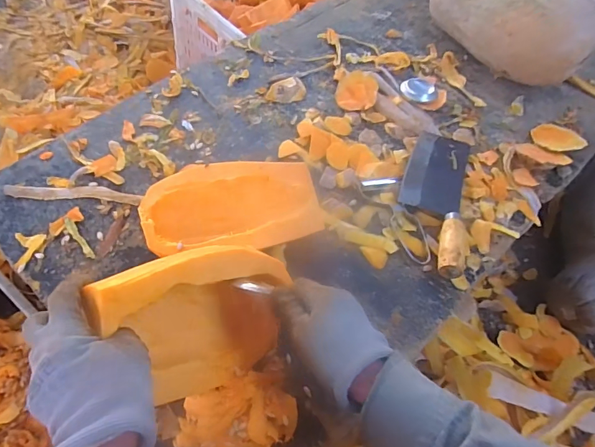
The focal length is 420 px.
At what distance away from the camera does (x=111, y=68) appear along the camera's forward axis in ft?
3.715

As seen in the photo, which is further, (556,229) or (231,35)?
(556,229)

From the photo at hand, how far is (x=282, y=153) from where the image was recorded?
0.665 m

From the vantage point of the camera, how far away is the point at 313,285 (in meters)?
0.404

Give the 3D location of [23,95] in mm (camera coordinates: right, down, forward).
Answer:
(-726, -340, 1045)

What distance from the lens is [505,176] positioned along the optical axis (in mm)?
681

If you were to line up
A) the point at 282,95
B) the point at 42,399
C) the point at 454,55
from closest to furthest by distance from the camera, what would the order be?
the point at 42,399 < the point at 282,95 < the point at 454,55

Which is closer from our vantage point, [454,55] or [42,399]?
[42,399]

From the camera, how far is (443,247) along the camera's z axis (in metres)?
0.568

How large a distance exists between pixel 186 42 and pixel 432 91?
2.086 ft

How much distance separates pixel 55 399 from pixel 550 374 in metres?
0.848

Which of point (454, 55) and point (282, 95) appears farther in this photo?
point (454, 55)

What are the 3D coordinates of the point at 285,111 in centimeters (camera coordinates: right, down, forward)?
(-2.3, -18.8, 72.1)

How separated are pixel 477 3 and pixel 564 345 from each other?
0.639 metres

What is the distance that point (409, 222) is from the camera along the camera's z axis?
1.999 ft

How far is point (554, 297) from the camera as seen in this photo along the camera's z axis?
0.872 metres

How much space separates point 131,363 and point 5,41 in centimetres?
135.2

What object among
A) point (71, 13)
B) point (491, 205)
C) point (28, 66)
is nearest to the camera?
point (491, 205)

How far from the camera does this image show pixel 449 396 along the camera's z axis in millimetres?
344

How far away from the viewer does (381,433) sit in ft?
1.124

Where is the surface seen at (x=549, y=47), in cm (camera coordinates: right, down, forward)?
(39.6, -27.8, 73.2)

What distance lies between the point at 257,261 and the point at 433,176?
0.338 metres

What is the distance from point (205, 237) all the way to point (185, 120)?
0.248 m
